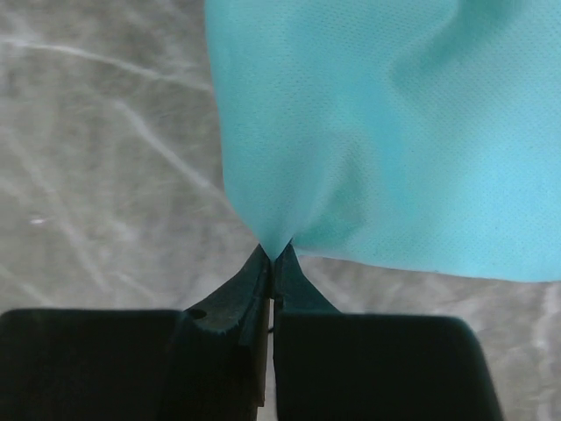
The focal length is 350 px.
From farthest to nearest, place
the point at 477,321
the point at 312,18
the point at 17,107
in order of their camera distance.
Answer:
the point at 477,321, the point at 17,107, the point at 312,18

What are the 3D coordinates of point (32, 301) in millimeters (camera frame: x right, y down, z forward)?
(-154, 56, 206)

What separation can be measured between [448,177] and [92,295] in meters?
0.203

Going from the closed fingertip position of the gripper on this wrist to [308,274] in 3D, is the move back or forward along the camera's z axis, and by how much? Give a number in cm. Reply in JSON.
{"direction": "forward", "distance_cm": 3.6}

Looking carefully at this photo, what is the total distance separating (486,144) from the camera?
14.8cm

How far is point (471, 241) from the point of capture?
16.4 cm

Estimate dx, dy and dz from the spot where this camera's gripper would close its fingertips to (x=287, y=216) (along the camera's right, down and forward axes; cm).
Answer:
(0.5, -1.5, -0.1)

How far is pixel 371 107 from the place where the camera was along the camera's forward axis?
0.146 meters

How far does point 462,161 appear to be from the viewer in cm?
15.2

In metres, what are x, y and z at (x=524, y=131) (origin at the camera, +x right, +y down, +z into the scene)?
(0.101, -0.033, 0.145)

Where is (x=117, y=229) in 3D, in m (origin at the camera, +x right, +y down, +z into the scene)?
(-0.091, 0.011, 0.184)

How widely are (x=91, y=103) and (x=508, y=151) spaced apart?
0.627ft

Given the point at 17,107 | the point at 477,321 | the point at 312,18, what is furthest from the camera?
the point at 477,321

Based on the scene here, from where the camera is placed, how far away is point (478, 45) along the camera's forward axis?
5.24 inches

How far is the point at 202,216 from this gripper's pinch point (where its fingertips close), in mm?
50

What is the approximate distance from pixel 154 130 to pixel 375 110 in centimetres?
10.2

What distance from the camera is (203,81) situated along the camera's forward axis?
154 millimetres

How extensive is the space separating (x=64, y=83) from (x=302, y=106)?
0.113 meters

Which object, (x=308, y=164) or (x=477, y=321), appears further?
(x=477, y=321)

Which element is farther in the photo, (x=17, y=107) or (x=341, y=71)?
(x=17, y=107)

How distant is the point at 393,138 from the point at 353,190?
29mm

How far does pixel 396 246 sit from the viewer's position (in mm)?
166

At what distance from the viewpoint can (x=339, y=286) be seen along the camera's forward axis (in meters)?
0.186

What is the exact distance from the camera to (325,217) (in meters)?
0.158

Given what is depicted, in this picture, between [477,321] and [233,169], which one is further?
[477,321]

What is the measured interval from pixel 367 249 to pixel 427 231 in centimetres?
2.9

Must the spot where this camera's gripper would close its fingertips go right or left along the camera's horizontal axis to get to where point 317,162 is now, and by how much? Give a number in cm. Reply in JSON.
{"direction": "right", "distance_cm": 1.9}
